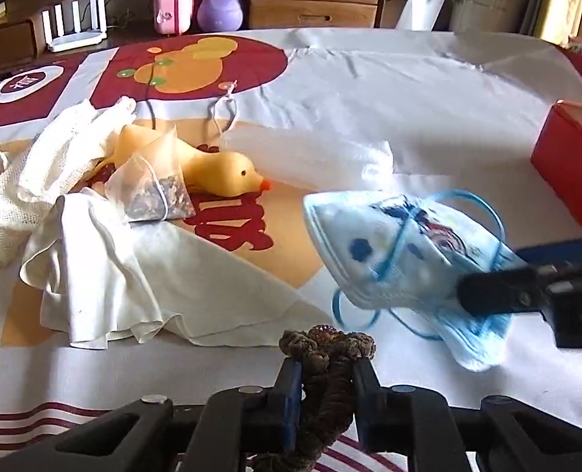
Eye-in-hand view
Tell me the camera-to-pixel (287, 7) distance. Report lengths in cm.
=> 149.0
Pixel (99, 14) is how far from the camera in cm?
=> 148.0
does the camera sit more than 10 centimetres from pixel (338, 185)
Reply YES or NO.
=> YES.
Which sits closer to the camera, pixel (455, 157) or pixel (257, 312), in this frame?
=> pixel (257, 312)
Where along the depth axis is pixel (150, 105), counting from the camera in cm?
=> 37.8
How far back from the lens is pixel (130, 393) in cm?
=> 17.6
